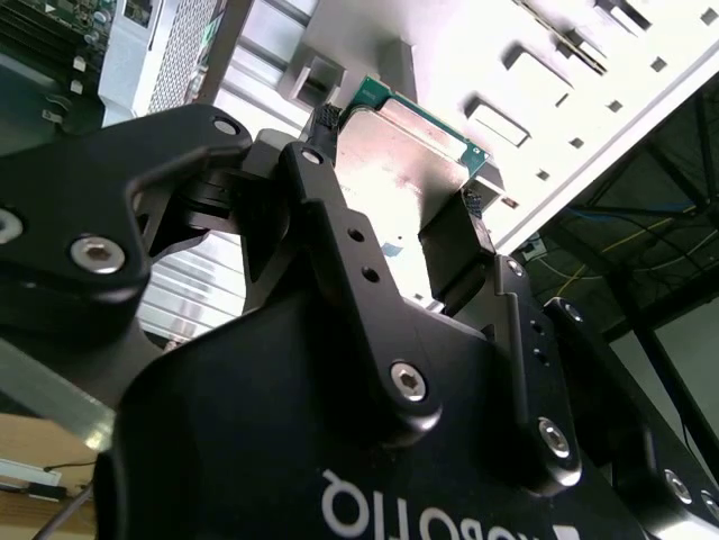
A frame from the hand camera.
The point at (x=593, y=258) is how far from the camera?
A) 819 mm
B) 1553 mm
B) 1553 mm
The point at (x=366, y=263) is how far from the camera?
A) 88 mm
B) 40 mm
A) 88 mm
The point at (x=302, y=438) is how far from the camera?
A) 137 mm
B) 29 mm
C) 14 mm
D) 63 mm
D) 63 mm
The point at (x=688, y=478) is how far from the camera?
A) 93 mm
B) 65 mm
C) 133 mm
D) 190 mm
A) 93 mm
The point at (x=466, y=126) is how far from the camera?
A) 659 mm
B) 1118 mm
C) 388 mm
C) 388 mm
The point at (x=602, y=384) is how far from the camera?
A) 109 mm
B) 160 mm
A) 109 mm
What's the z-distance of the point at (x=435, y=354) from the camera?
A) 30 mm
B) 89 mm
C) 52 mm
B) 89 mm
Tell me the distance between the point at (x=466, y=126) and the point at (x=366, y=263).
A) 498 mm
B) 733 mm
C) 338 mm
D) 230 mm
C) 338 mm
